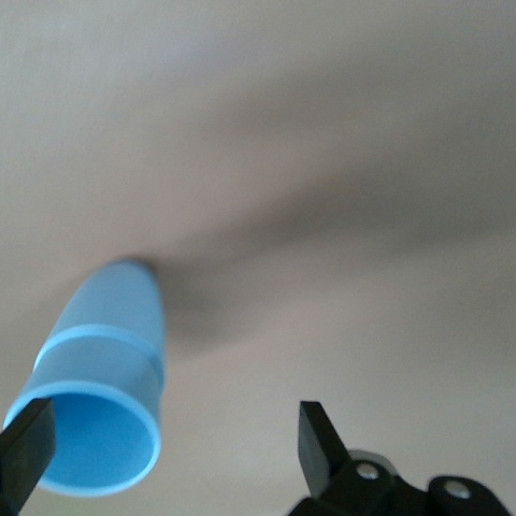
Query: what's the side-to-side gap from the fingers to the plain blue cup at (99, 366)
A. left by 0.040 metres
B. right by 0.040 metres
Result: A.
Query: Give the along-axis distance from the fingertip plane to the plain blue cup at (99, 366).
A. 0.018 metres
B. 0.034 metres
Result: B.
